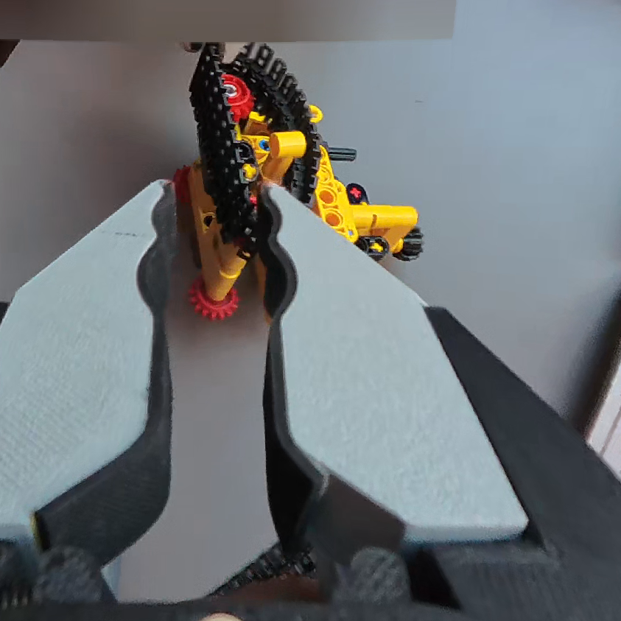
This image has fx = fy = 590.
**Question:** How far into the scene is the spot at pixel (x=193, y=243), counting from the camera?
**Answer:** The camera is 9.1 in from the spot at pixel (x=193, y=243).

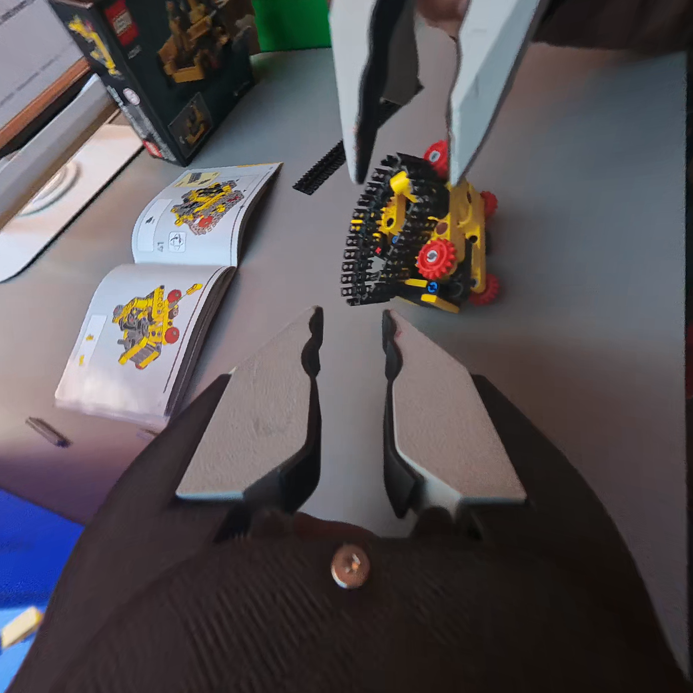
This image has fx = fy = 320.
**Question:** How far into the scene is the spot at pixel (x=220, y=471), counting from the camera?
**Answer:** The camera is 2.7 in from the spot at pixel (x=220, y=471).

